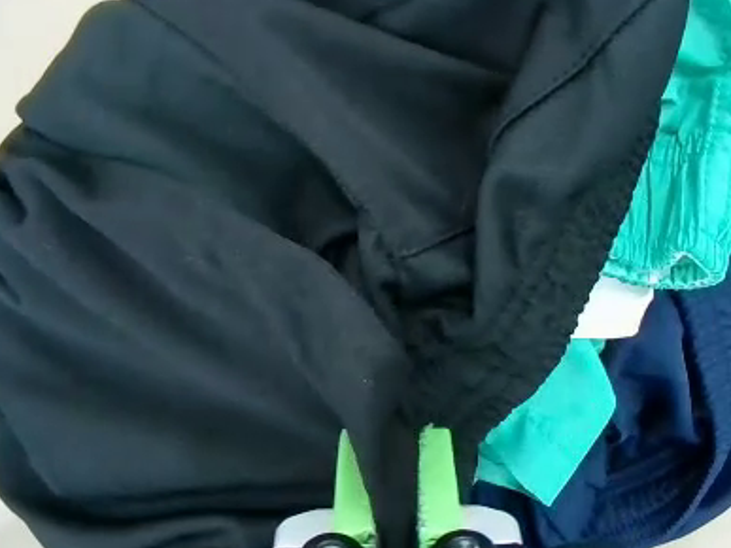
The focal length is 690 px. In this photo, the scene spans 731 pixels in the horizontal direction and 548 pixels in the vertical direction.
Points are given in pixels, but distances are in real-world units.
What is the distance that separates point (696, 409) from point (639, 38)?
0.493 ft

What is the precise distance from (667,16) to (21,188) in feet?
0.465

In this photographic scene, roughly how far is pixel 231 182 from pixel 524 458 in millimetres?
101

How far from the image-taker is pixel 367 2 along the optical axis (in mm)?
151

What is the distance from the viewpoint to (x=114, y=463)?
134mm

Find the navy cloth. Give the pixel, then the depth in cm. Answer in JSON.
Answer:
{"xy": [722, 373], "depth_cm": 21.4}

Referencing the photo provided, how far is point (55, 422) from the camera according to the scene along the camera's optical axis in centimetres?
13.6

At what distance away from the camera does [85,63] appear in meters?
0.147

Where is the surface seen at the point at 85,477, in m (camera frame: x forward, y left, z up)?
(0.134, 0.060, -0.043)

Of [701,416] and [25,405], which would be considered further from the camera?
[701,416]

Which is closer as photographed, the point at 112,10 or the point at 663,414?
the point at 112,10

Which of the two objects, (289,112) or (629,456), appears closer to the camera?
(289,112)

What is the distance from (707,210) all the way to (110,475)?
0.160 m

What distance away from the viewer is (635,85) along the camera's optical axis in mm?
118

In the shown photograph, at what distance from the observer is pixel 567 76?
11.6 centimetres

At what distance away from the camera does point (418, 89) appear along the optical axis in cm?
13.4

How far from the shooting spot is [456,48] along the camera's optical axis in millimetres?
137

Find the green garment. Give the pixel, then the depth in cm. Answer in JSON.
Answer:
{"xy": [703, 89], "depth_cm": 17.4}

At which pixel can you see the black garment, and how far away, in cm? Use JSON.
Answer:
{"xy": [286, 184], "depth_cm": 13.9}

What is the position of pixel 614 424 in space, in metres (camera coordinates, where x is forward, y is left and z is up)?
(0.221, -0.085, -0.052)
